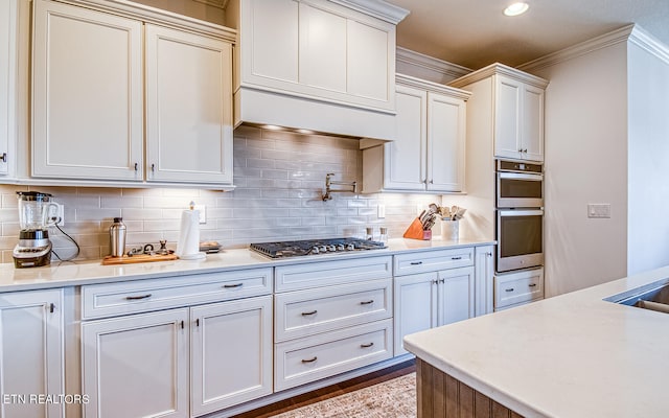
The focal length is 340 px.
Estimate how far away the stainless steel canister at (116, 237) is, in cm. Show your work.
Edge pixels: (117, 217), (117, 257)
Physical size: about 24.0 cm
Size in the image = 257 - 217 = 40 px
Depth = focal length * physical size / size in the image = 340 * 24.0 / 40 = 204.0 cm
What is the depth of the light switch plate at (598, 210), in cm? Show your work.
Edge pixels: (587, 210), (610, 210)
Physical size: about 19.9 cm
Size in the image = 610 - 587 = 23 px
Depth = focal length * physical size / size in the image = 340 * 19.9 / 23 = 294.2 cm
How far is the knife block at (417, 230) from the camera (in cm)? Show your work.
Edge pixels: (402, 235), (431, 235)
Physical size: about 26.7 cm
Size in the image = 431 - 402 = 29 px
Depth = focal length * physical size / size in the image = 340 * 26.7 / 29 = 313.0 cm
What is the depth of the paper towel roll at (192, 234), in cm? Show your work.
Edge pixels: (187, 209), (194, 259)
Physical size: about 30.6 cm
Size in the image = sqrt((194 - 187)^2 + (259 - 209)^2) = 50 px
Depth = focal length * physical size / size in the image = 340 * 30.6 / 50 = 208.1 cm
